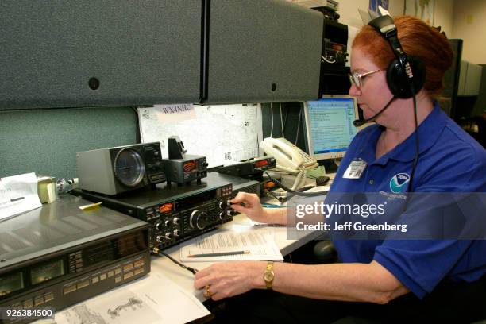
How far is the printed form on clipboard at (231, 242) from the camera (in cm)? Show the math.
Edges: (180, 248), (278, 247)
Actual size parallel to the image plane: about 26.6 cm
Size in pixels = sqrt((278 - 180)^2 + (248 - 247)^2) = 98 px
Focal length: about 340 px
Depth = focal length * actual size / size in pixels = 340 * 26.6 / 98 = 92.3 cm
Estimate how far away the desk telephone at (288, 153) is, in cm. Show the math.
Edges: (264, 138), (308, 168)
Actual size parallel to the image plane: about 22.9 cm
Size in pixels = sqrt((308 - 264)^2 + (168 - 138)^2) = 53 px
Depth = focal length * actual size / size in pixels = 340 * 22.9 / 53 = 146.9 cm
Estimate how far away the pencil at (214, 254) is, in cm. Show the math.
Edges: (187, 256), (249, 252)
Actual size parallel to the image plane: about 15.8 cm
Size in pixels = sqrt((249 - 187)^2 + (256 - 252)^2) = 62 px
Depth = focal length * actual size / size in pixels = 340 * 15.8 / 62 = 86.6 cm
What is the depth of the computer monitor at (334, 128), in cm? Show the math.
Edges: (331, 95), (331, 159)
Actual size parallel to the image plane: about 32.5 cm
Size in pixels = 159 - 95 = 64 px
Depth = focal length * actual size / size in pixels = 340 * 32.5 / 64 = 172.7 cm
